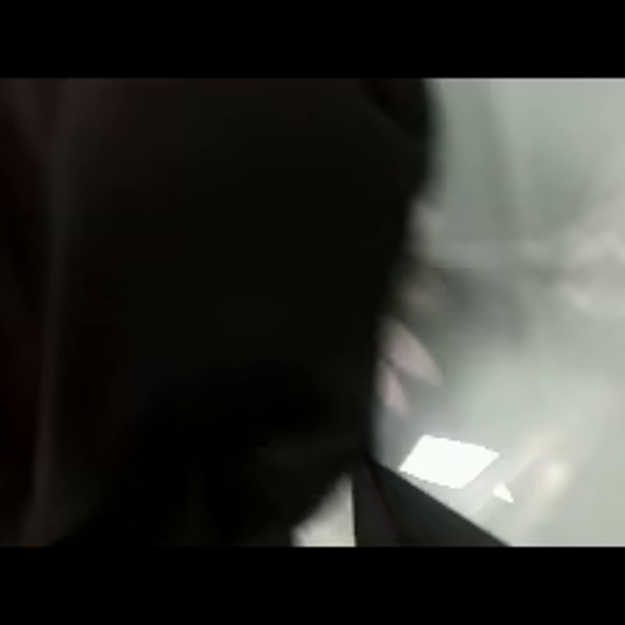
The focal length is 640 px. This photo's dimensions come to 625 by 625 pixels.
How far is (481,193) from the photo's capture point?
166mm

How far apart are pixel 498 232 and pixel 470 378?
0.152ft

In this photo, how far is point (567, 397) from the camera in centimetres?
17.0

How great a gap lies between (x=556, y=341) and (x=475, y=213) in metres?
0.039

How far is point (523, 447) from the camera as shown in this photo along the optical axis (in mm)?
187

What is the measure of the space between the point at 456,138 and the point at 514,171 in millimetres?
20

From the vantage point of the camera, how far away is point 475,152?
0.540ft

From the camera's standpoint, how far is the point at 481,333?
0.181 metres

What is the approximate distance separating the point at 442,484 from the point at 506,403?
0.145 ft

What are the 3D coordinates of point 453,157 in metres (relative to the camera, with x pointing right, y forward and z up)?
(0.048, 0.170, 0.050)

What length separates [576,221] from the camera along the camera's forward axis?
0.490 feet

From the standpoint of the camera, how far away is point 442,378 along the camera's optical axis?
0.653 ft

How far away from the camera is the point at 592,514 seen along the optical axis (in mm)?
179

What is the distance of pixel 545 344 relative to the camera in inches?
6.53

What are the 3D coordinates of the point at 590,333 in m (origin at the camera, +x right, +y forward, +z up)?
(0.077, 0.156, 0.003)

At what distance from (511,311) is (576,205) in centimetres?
3.3

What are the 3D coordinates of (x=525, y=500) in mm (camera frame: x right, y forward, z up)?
(77, 193, -46)

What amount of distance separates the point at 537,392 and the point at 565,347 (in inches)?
0.72
